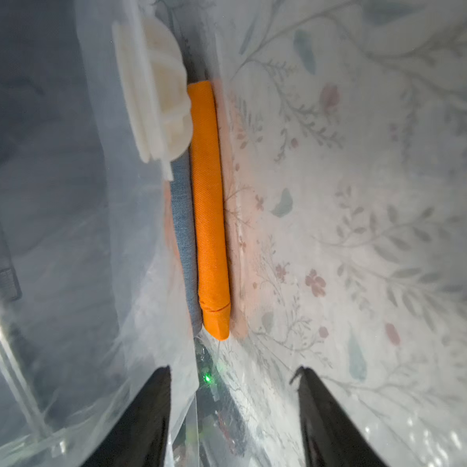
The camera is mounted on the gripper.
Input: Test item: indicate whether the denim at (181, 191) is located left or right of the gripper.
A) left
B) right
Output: A
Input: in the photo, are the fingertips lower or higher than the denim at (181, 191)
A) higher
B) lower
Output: B
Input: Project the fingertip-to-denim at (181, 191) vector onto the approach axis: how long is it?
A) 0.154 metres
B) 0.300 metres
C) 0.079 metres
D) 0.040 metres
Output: A
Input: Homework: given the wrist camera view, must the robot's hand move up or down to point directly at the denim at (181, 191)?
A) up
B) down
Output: A
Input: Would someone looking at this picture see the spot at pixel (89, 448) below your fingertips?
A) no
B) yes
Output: B
